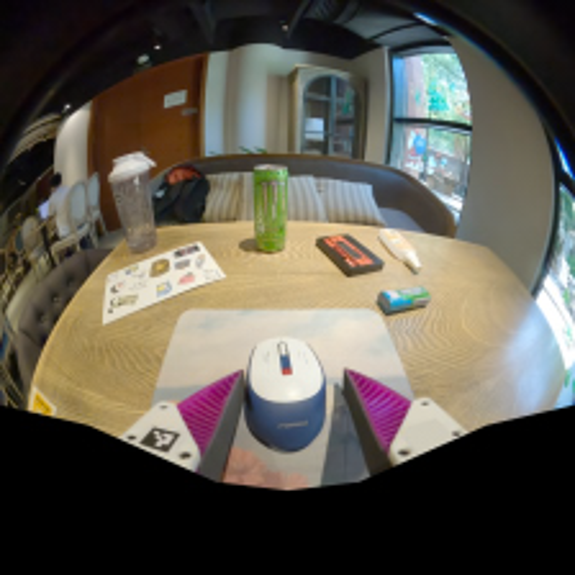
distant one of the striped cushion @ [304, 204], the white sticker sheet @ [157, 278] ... the striped cushion
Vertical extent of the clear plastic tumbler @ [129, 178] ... 203 millimeters
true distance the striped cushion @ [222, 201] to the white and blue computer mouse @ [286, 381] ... 1194 millimeters
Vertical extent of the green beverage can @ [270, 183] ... 148 millimeters
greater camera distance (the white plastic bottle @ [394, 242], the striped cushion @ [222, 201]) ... the striped cushion
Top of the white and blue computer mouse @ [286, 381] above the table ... 46 millimeters
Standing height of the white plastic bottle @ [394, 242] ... 20 millimeters
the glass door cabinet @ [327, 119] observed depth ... 1985 millimeters
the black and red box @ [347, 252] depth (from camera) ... 395 millimeters
